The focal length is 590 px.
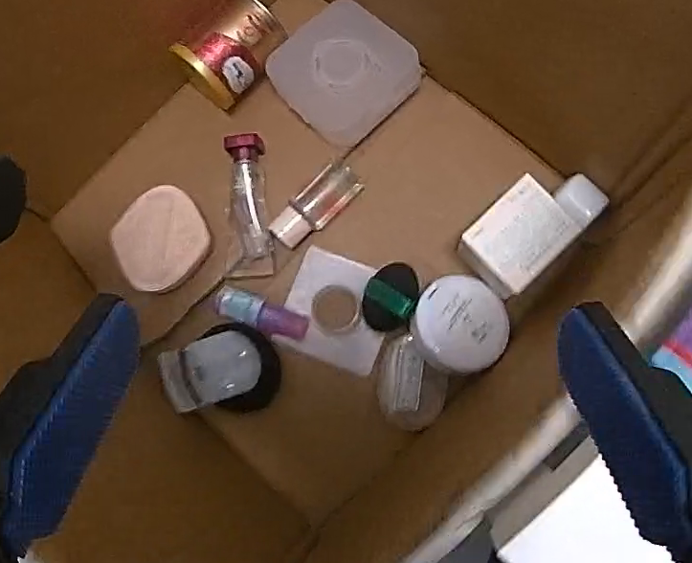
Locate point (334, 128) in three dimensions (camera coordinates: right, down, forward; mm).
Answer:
(-7, -99, 375)

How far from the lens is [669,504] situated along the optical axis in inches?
3.00

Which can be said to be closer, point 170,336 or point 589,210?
point 589,210

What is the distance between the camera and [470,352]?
0.313 meters

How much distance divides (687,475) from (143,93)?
1.315ft

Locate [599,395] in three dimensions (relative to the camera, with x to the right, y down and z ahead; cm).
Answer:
(4.7, 2.3, 10.2)

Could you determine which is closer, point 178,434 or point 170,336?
point 178,434

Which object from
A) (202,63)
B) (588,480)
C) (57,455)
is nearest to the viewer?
(57,455)

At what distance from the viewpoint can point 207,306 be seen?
0.378 m

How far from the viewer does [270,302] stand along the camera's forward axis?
374 millimetres

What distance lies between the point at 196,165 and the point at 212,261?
0.072 metres

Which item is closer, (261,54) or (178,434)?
(178,434)

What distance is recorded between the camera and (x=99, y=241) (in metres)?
0.395

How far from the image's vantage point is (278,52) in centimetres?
37.7

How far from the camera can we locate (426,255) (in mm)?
369

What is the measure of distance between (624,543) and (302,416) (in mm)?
208

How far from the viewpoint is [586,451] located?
0.308m

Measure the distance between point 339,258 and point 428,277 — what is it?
2.24 inches

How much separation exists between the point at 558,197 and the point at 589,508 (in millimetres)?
182

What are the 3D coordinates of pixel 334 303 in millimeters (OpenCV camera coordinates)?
(-7, 14, 369)

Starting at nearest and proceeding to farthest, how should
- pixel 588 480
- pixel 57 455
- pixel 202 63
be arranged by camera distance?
pixel 57 455 < pixel 588 480 < pixel 202 63

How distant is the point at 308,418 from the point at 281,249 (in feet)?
0.361

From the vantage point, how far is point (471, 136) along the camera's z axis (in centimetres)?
37.7
